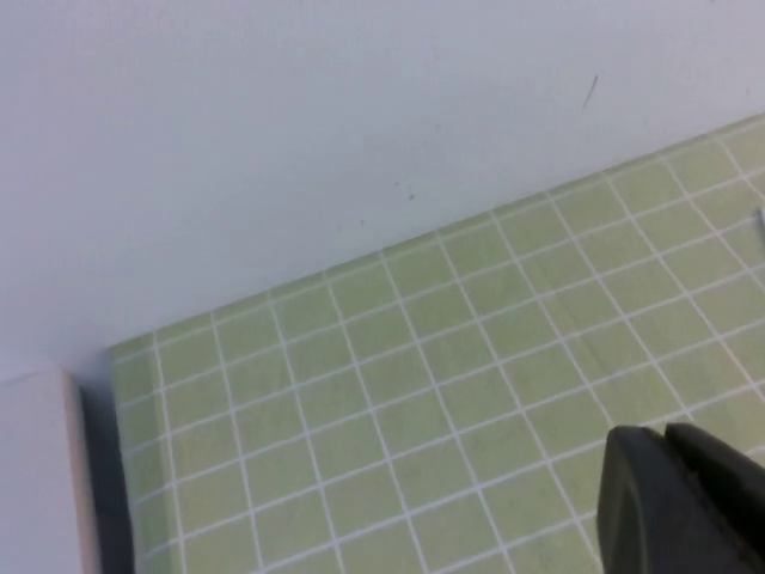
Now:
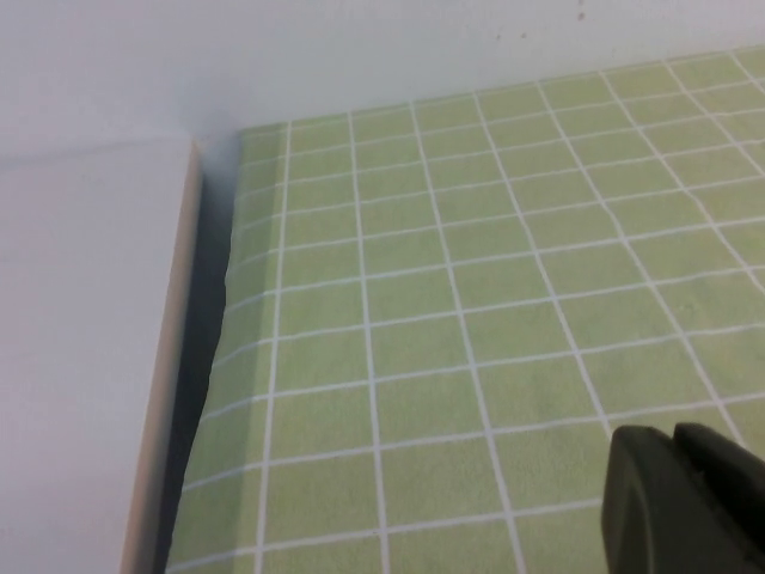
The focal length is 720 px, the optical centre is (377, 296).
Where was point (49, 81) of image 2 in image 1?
out of view
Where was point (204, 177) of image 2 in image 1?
[82, 391]
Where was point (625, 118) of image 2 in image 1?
[463, 303]
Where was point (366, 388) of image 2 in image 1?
out of view
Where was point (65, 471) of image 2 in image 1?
out of view
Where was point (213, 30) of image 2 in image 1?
[56, 290]
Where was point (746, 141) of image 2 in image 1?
[566, 331]
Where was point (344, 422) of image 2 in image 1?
out of view
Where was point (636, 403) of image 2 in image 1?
out of view
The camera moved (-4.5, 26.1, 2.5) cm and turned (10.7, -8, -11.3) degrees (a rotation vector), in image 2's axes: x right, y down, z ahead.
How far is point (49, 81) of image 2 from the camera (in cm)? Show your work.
In image 1: out of view, so can't triangulate
Depth ≈ 56.5 cm
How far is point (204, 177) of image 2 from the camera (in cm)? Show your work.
In image 1: (82, 391)
Lens distortion: small
With the camera's turn undone = (82, 391) rotated by (-10.7, 8, 11.3) degrees = (160, 474)
Disparity in y = 474 − 177 = 297 px
Pixels from centre = 474 − 296 = 178 px
Depth = (focal length × move down − pixels from centre × move ahead) / disparity = (720 × 26.1 − 178 × 2.5) / 297 = (18792 − 445) / 297 = 18347 / 297 = 61.8 cm
